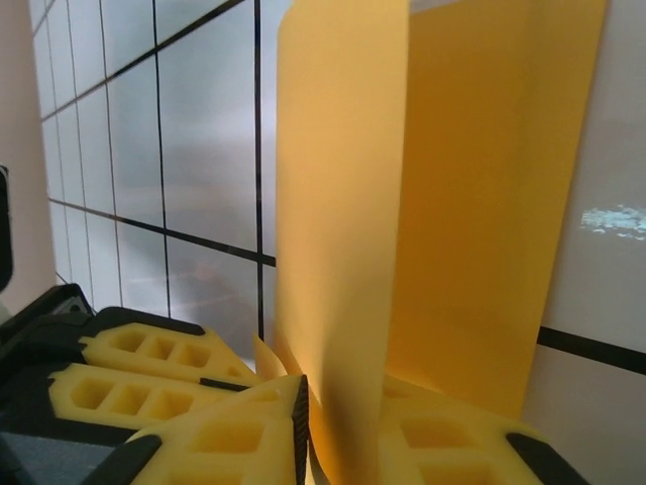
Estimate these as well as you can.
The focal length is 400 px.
- range to the spot at pixel (591, 427) (mm): 78
- the spot at pixel (560, 167) z-depth (mm): 77
- depth reading for the spot at pixel (462, 174) (mm): 92
- Distance (the spot at pixel (459, 376), the spot at pixel (532, 140)) (mm): 57
- the spot at pixel (462, 110) z-depth (mm): 90
- the spot at pixel (627, 195) distance from the spot at pixel (462, 110) (mm): 37
- less depth (the spot at pixel (459, 376) vs the spot at pixel (627, 195)): spot at pixel (627, 195)
